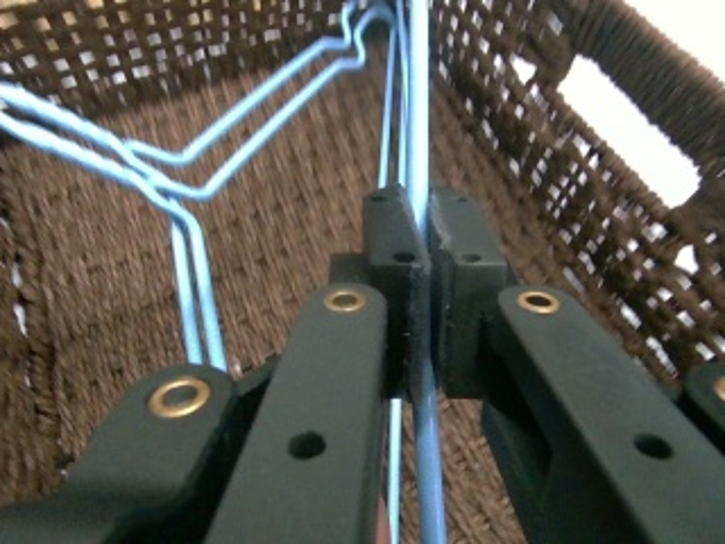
Answer this for the image: the spot at pixel (309, 166) closer to the camera than the spot at pixel (243, 313)?
A: Yes B: No
B
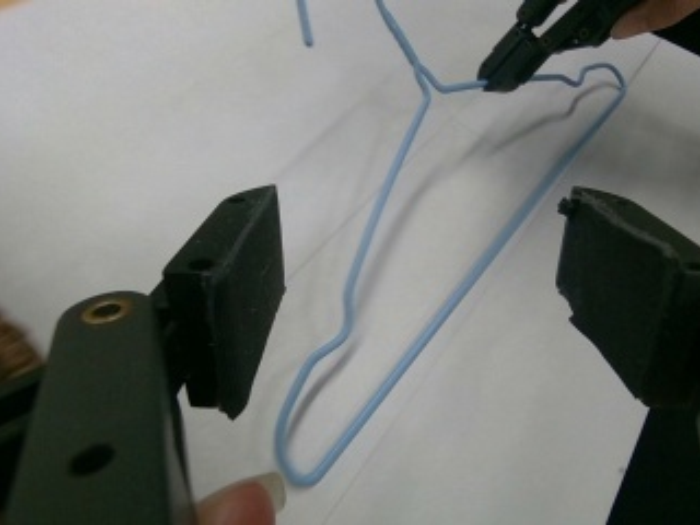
Answer this for the image: the spot at pixel (397, 71) closer to the camera than the spot at pixel (47, 228)?
A: No B: Yes
A
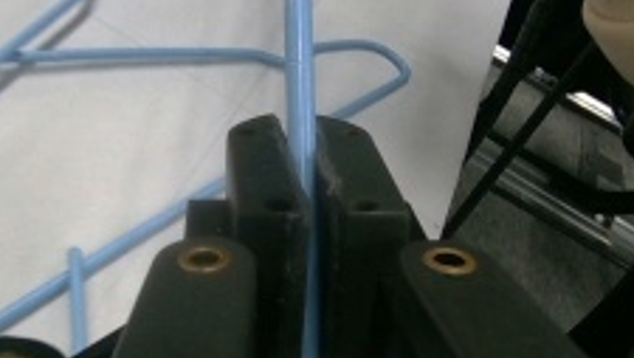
Answer this for the image: the spot at pixel (69, 336) closer to the camera than the spot at pixel (319, 156)?
A: Yes B: No
B
